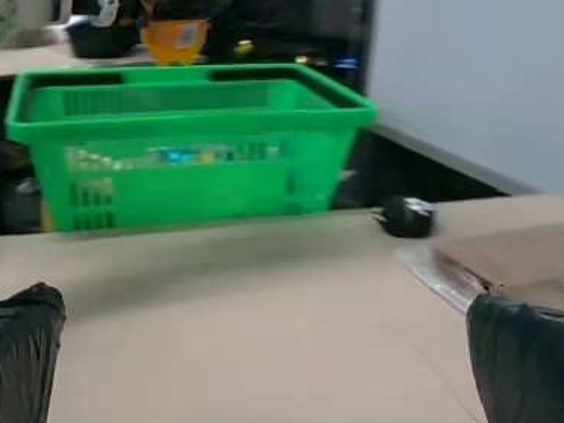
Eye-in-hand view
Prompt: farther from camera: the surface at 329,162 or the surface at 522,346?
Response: The surface at 329,162.

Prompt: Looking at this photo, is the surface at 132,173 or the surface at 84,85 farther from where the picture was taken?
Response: The surface at 84,85.

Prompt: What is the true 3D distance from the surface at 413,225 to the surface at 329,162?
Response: Approximately 12cm.

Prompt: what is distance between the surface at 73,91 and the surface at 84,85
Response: Approximately 2cm.

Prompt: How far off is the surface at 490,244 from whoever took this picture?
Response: Approximately 57cm.

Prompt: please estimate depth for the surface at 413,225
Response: Approximately 64cm.

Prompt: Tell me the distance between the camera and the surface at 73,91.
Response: Approximately 73cm.

